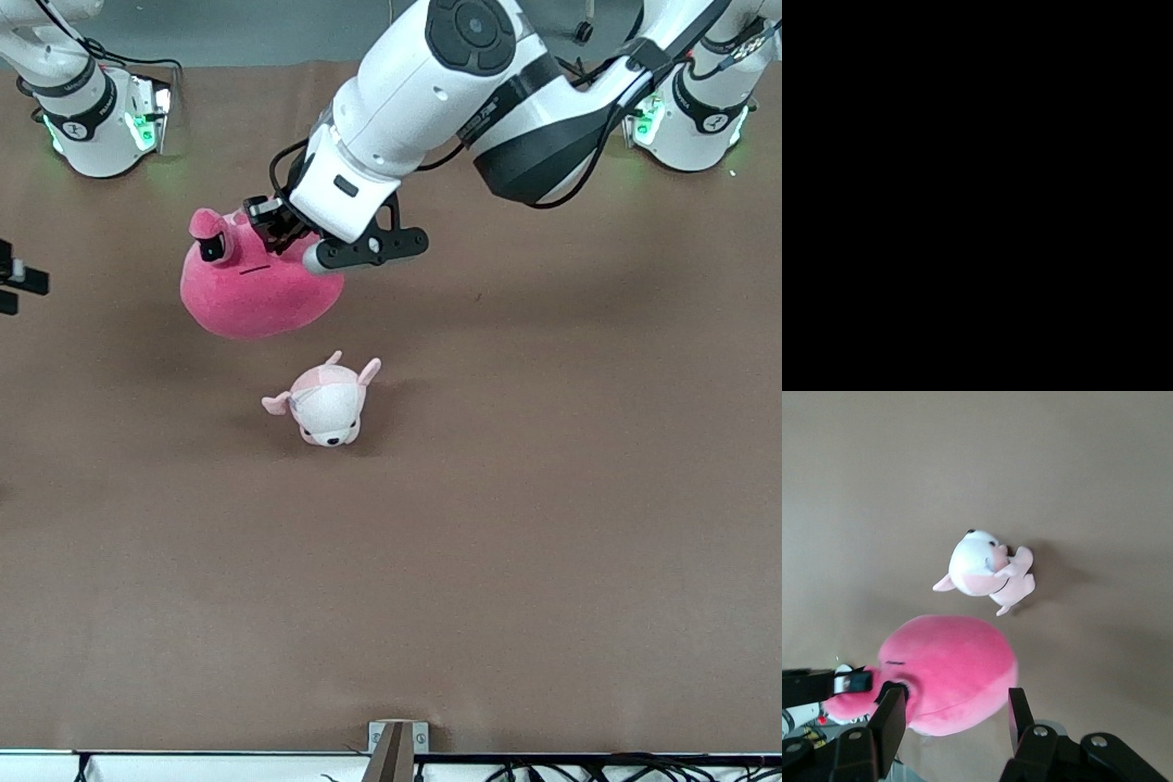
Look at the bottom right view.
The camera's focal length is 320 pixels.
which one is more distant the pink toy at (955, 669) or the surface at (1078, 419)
The surface at (1078, 419)
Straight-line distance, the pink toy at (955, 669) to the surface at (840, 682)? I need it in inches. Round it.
6 inches
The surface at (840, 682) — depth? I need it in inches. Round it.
13 inches
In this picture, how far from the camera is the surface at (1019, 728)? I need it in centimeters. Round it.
12 centimeters
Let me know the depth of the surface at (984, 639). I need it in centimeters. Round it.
26 centimeters
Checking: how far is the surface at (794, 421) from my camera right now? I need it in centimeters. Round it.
106 centimeters
